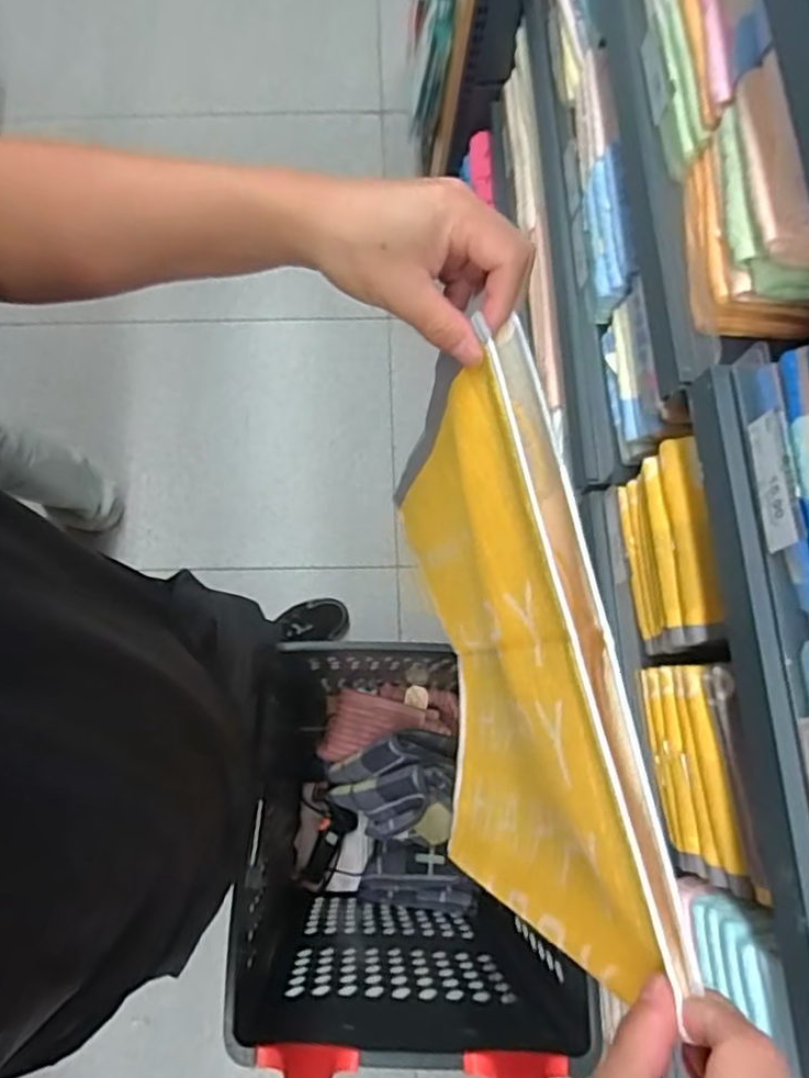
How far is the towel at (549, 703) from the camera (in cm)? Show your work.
Edges: (445, 358), (617, 999)
Real span ≈ 47.2 cm
Span in pixels = sqrt((617 - 445)^2 + (999 - 358)^2) = 664 px
Focal length ≈ 710 px
Depth = focal length * real span / span in pixels = 710 * 47.2 / 664 = 50.5 cm
